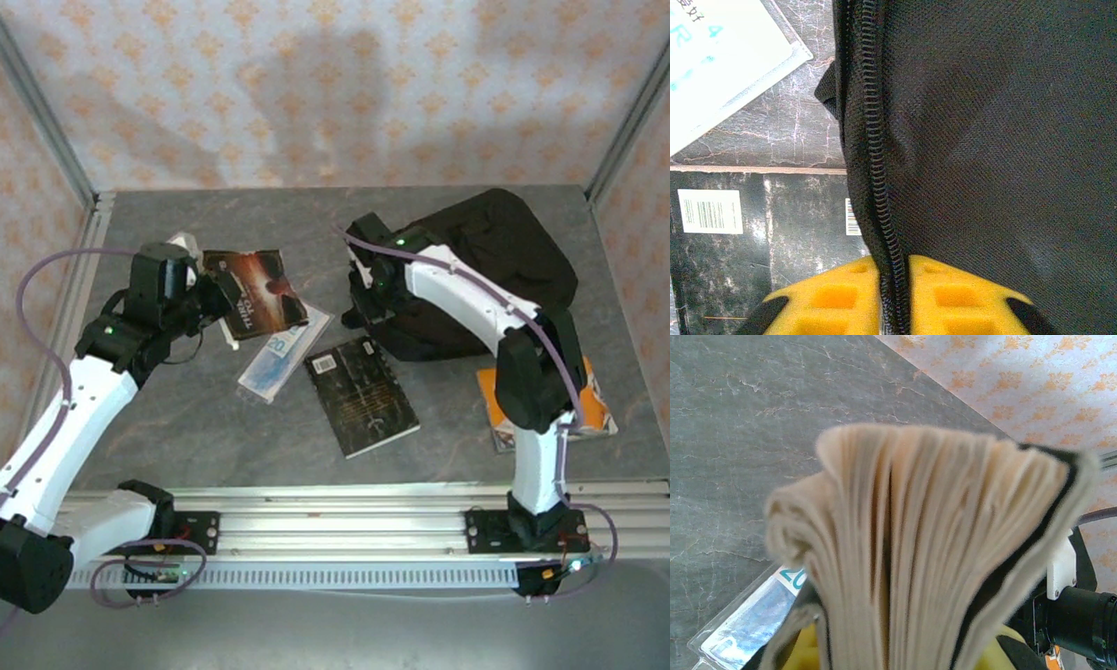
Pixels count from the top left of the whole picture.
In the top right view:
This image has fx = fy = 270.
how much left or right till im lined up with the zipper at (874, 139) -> 0.007 metres to the left
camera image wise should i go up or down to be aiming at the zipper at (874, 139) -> up
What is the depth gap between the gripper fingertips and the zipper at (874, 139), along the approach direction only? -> about 0.013 metres
